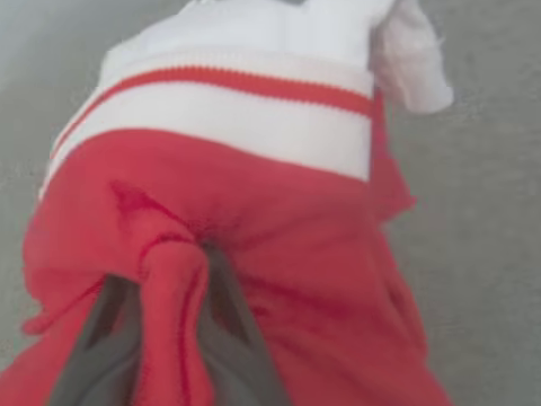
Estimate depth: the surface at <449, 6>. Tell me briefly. Maybe 27.4 cm.
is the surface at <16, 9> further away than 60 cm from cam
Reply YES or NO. NO
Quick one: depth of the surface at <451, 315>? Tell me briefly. Estimated at 21.9 cm.
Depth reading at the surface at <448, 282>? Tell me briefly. 22.4 cm from the camera.
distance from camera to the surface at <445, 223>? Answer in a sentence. I'd say 23.2 cm.
